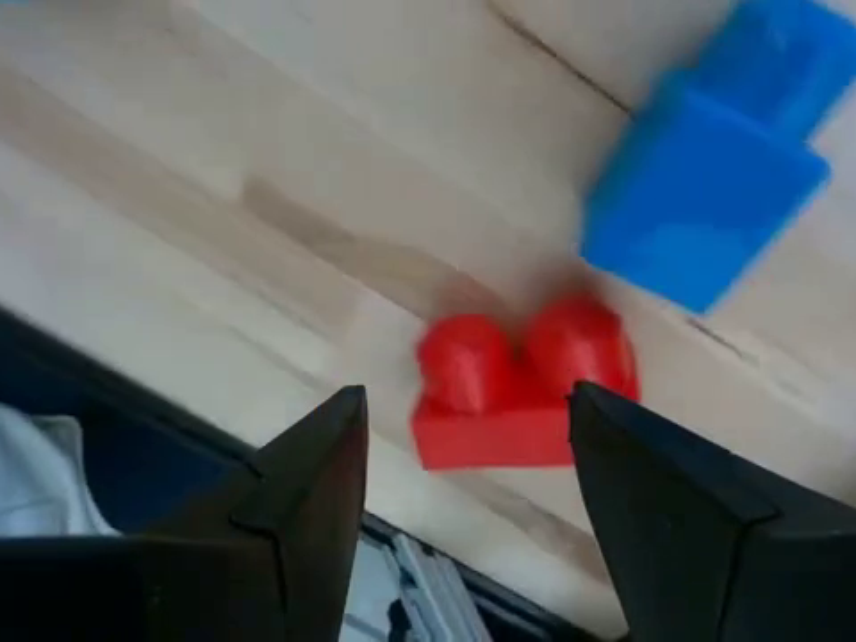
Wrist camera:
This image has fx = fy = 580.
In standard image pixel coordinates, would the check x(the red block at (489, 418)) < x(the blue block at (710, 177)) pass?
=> Yes.
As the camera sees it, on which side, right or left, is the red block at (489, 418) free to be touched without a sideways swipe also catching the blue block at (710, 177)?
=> Left.
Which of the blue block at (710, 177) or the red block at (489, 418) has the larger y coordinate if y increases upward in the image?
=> The blue block.
